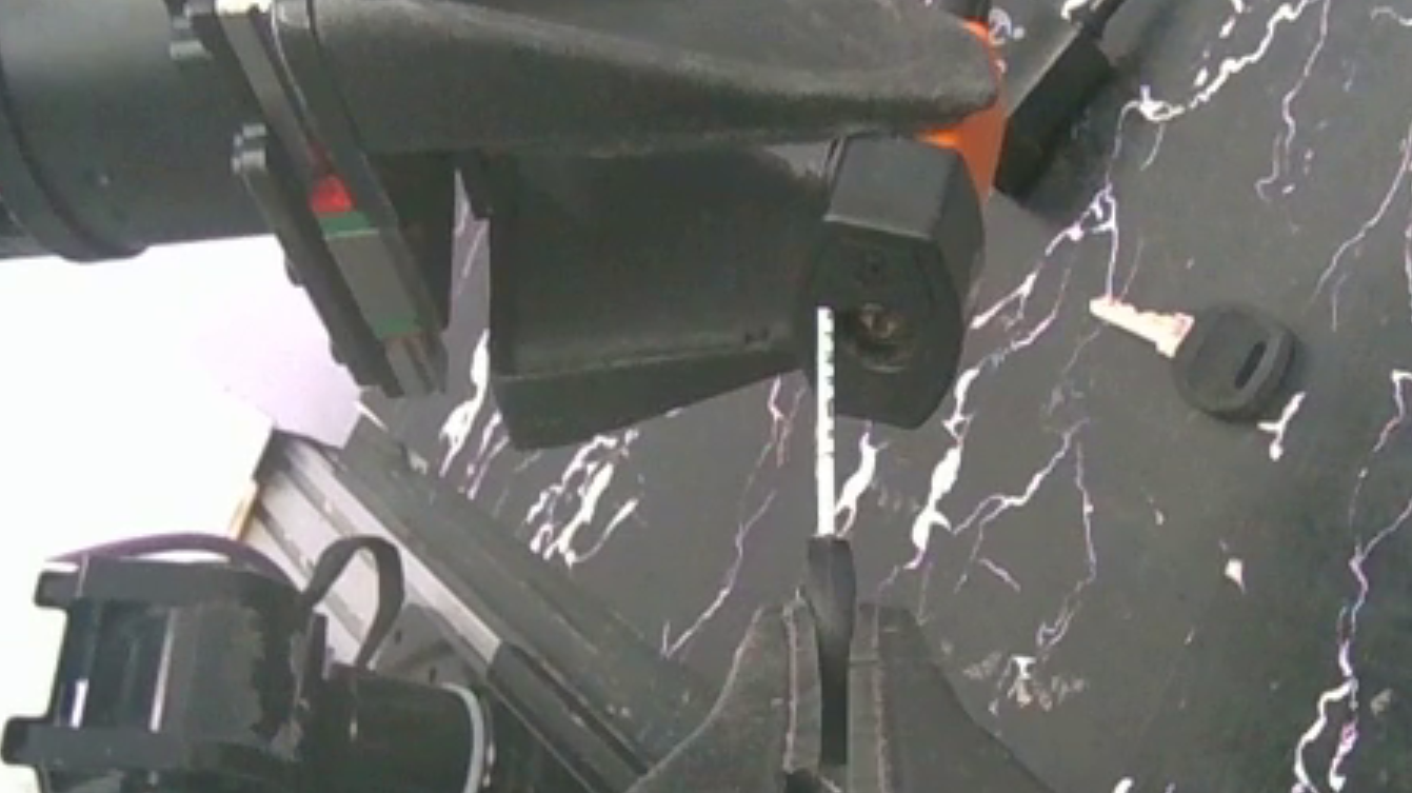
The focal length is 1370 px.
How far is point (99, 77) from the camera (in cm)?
18.6
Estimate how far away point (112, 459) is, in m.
0.69
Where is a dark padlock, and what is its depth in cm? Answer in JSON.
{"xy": [1062, 64], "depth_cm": 37.1}
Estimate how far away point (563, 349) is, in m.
0.21
